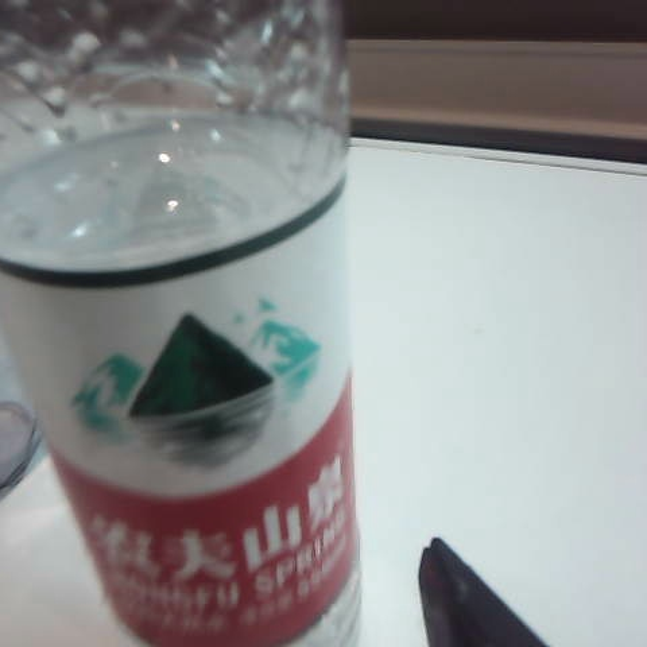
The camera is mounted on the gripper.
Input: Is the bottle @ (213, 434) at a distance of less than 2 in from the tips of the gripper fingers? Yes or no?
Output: yes
